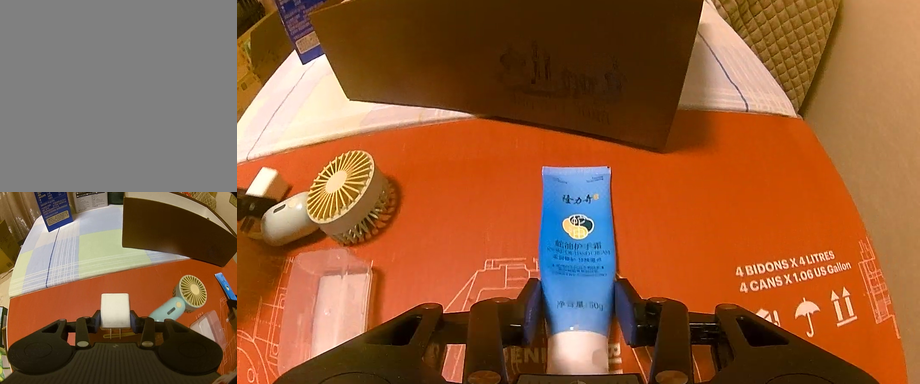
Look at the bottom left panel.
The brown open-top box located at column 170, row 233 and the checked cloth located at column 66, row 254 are 0.230 m apart.
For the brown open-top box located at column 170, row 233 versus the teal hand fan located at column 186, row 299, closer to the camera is the teal hand fan.
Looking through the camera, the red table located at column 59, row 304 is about 0.176 m away.
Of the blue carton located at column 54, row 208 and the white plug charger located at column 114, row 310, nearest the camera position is the white plug charger.
